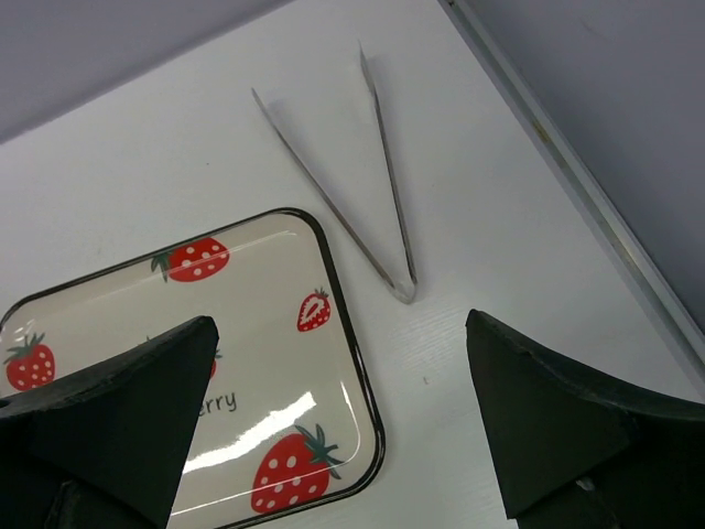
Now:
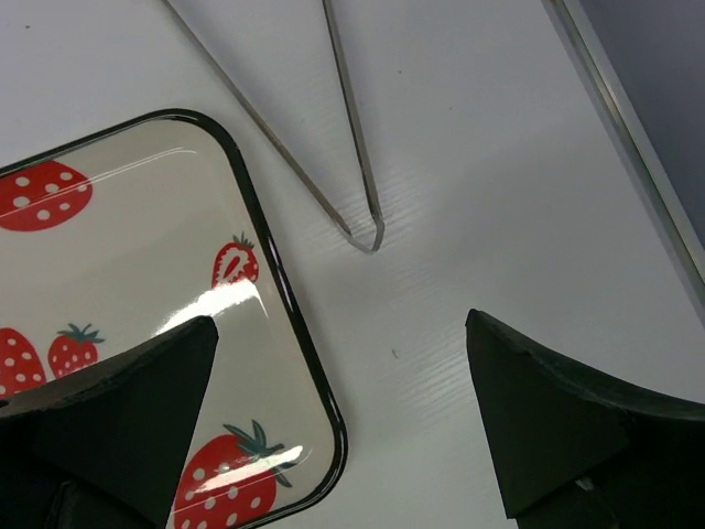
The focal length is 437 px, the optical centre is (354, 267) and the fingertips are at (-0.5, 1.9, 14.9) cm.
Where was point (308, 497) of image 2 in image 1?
[352, 487]
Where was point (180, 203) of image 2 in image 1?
[283, 266]
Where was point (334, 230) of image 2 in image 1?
[385, 289]
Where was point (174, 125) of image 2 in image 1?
[285, 217]
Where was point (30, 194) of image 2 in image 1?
[192, 258]
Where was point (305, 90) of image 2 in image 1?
[369, 196]
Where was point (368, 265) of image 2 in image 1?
[408, 314]
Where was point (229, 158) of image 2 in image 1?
[317, 237]
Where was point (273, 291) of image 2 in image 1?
[339, 327]
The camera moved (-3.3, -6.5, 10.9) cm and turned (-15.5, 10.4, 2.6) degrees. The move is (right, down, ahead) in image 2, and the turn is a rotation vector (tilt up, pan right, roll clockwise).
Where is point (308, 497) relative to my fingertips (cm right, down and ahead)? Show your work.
In image 1: (352, 487)
Lens distortion: small
Without the rotation = (352, 487) rotated by (15.5, -10.4, -2.6) degrees = (282, 357)
Shift in y = 357 - 497 = -140 px
Pixels from centre = 357 - 267 = 90 px
Depth = (focal length · move down - pixels from centre · move ahead) / shift = (437 · (-6.5) - 90 · 10.9) / (-140) = (-2840.5 - 981) / (-140) = -3821.5 / (-140) = 27.3 cm
Right of the camera = (x - centre x) · depth / focal length = (308 - 354) · 27.3 / 437 = -2.9 cm
Down from the camera = (y - centre y) · depth / focal length = (497 - 267) · 27.3 / 437 = 14.4 cm
Offset = (right, down, depth) - fingertips = (-2.9, 14.4, 27.3) - (-0.5, 1.9, 14.9) = (-2.4, 12.5, 12.4) cm
If I closed now, would that point be between the fingertips? no
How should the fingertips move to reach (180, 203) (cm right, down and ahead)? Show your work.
In image 1: (283, 266)
Lens distortion: small
Without the rotation = (283, 266) rotated by (15.5, -10.4, -2.6) degrees = (190, 147)
Shift in y = 147 - 203 = -56 px
Pixels from centre = 147 - 267 = -120 px
Depth = (focal length · move down - pixels from centre · move ahead) / shift = (437 · (-6.5) - (-120) · 10.9) / (-56) = (-2840.5 - (-1308)) / (-56) = -1532.5 / (-56) = 27.4 cm
Right of the camera = (x - centre x) · depth / focal length = (180 - 354) · 27.4 / 437 = -10.9 cm
Down from the camera = (y - centre y) · depth / focal length = (203 - 267) · 27.4 / 437 = -4.0 cm
Offset = (right, down, depth) - fingertips = (-10.9, -4.0, 27.4) - (-0.5, 1.9, 14.9) = (-10.4, -5.9, 12.5) cm
If I closed now, would that point be between the fingertips? no
